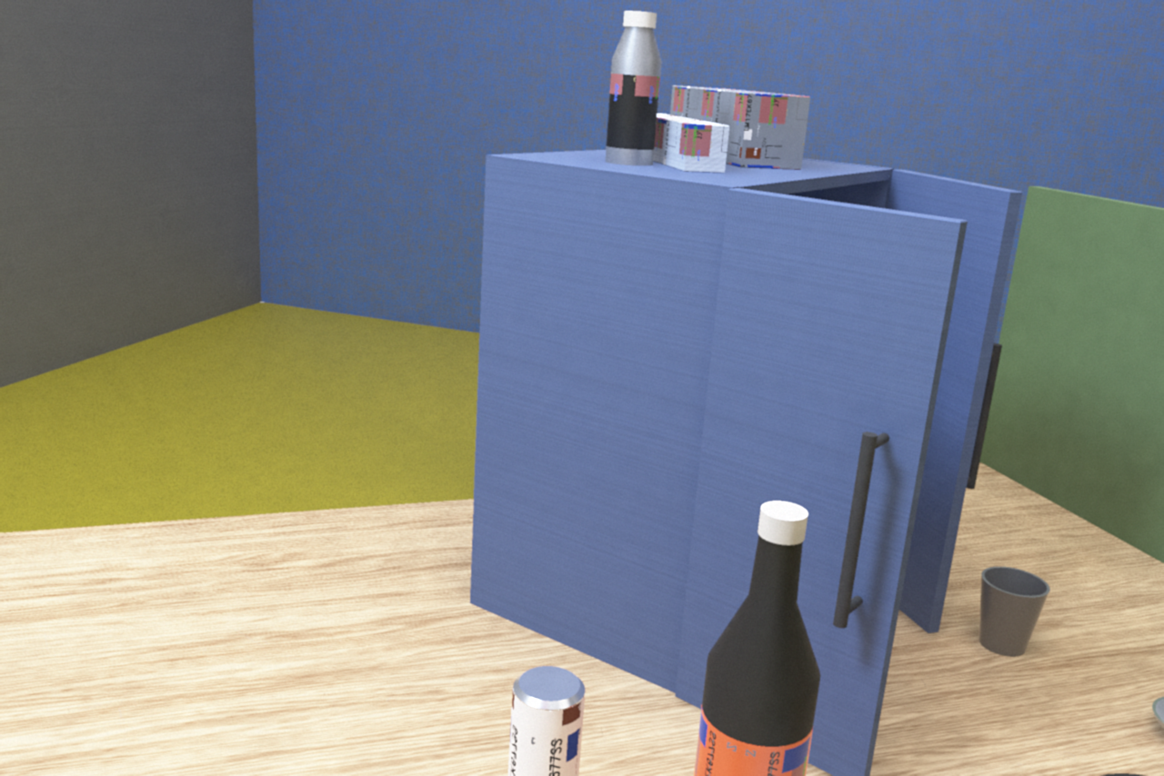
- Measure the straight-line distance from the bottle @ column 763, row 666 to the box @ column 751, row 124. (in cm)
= 57.2
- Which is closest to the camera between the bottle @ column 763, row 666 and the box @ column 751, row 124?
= bottle
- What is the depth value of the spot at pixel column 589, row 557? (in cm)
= 100.8
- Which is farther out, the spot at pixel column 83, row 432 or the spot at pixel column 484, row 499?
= spot at pixel column 83, row 432
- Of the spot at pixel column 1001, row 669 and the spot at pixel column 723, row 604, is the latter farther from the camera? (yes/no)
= No
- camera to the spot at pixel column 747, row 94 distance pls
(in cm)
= 101.1
